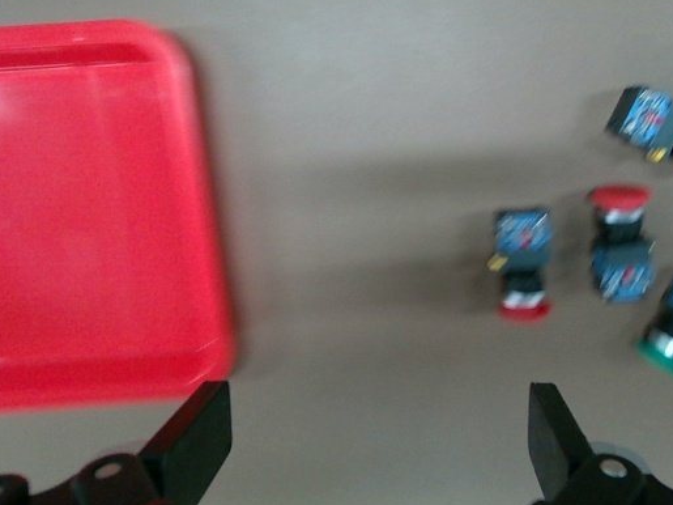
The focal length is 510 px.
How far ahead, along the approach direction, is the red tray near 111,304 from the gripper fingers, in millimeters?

Approximately 216 mm.

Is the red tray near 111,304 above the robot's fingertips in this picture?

Yes.

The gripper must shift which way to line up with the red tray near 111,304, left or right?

Left.

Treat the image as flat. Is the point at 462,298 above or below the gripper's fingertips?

Above.

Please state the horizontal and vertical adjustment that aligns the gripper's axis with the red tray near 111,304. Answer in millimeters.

Left 220 mm / down 35 mm.

